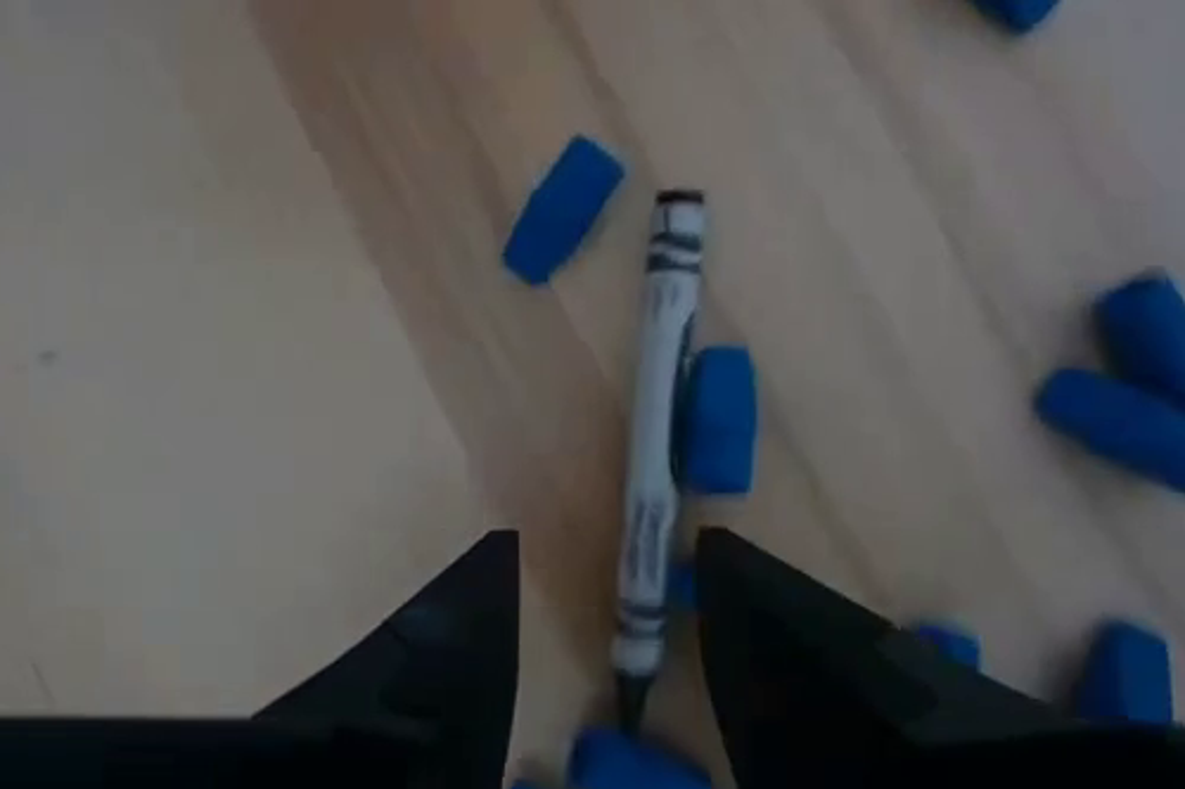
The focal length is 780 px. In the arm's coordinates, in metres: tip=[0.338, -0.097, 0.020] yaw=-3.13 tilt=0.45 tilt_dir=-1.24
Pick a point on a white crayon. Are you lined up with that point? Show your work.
White crayon: at (648, 463)
Spot straight below the gripper: (609, 547)
Gap right in the picture ≈ 0.006 m
Gap up in the picture ≈ 0.015 m
Picture right, in the arm's axes = (cos(yaw), sin(yaw)) = (cos(-3.13), sin(-3.13)) = (-1.000, -0.012)
Picture up, in the arm's axes = (-sin(yaw), cos(yaw)) = (0.012, -1.000)
Move = gap right × picture right + gap up × picture up = 0.006 × (-1.000, -0.012) + 0.015 × (0.012, -1.000) = (-0.006, -0.015) m
Target = tip + move = (0.338, -0.097) + (-0.006, -0.015) = (0.332, -0.112) m
Length of the move = √((-0.006)² + (-0.015)²) = 0.016 m
Lined up (within 0.02 m)? 0.016 < 0.02, so yes
